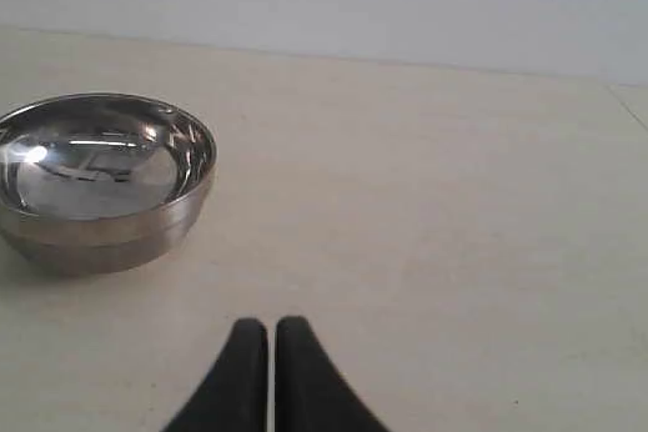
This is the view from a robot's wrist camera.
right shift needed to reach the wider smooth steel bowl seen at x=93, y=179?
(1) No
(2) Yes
1
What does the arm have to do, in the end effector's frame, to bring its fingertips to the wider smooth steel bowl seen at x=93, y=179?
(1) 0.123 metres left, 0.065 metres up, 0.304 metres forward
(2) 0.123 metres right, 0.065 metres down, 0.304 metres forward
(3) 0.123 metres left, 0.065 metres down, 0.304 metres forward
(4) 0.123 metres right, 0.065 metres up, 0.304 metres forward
3
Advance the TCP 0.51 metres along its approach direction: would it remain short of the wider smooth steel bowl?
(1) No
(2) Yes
1
